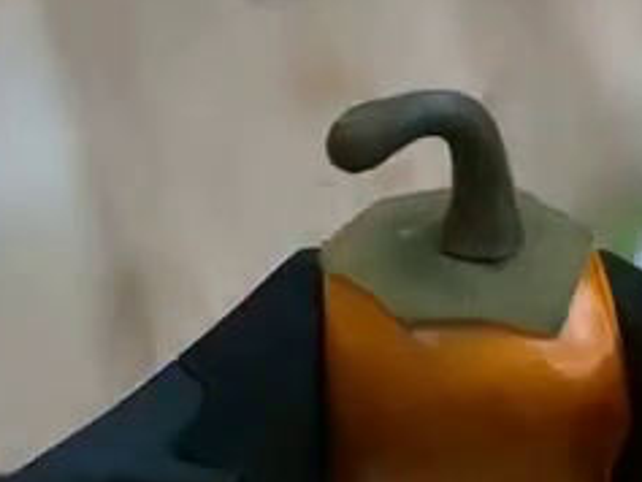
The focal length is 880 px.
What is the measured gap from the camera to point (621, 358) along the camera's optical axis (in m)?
0.088

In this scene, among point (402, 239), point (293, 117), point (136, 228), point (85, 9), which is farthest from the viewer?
point (85, 9)

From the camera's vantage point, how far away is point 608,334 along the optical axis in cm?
8.6

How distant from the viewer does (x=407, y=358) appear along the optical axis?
8.2 centimetres

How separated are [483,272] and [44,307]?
265 millimetres

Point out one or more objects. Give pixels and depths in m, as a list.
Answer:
- orange pepper (467, 399): 0.080 m

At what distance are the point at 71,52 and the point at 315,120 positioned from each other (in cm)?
11.0

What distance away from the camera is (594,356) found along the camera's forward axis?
0.083 meters

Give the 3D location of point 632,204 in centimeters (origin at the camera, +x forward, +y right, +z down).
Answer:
(34.8, 12.7, -1.5)

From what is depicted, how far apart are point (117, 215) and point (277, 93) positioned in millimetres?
84

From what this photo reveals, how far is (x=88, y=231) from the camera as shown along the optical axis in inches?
13.42

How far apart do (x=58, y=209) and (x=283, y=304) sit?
0.896 ft

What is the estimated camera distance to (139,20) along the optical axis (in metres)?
0.391

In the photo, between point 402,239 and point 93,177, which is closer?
point 402,239

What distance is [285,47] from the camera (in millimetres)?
385

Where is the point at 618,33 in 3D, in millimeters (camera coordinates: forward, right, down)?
(391, 138, -96)

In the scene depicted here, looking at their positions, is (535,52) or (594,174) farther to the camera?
(535,52)

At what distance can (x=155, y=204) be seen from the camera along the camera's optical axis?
347 mm
